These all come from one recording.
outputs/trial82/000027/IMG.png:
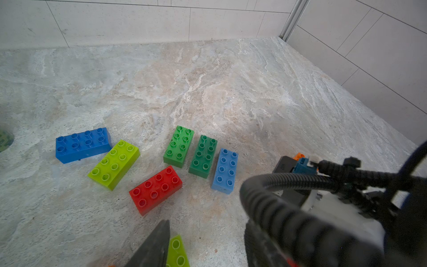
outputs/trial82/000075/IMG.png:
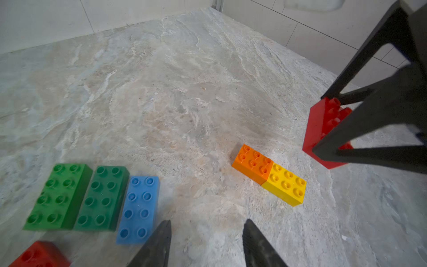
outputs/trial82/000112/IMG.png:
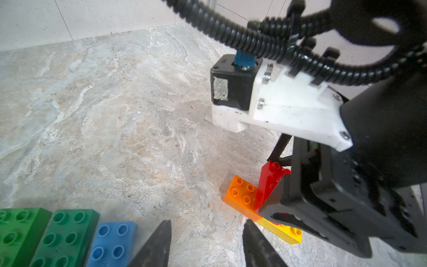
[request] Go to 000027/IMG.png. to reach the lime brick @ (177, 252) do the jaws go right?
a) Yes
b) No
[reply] b) No
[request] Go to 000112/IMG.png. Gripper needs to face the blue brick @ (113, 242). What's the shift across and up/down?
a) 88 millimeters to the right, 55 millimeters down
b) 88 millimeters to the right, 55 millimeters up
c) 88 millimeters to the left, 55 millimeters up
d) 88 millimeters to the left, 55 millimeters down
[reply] d) 88 millimeters to the left, 55 millimeters down
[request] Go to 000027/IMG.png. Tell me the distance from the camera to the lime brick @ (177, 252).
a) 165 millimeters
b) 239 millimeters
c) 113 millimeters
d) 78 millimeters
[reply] a) 165 millimeters
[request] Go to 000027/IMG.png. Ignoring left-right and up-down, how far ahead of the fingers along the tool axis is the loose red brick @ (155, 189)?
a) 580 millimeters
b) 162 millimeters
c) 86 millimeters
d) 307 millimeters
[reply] c) 86 millimeters
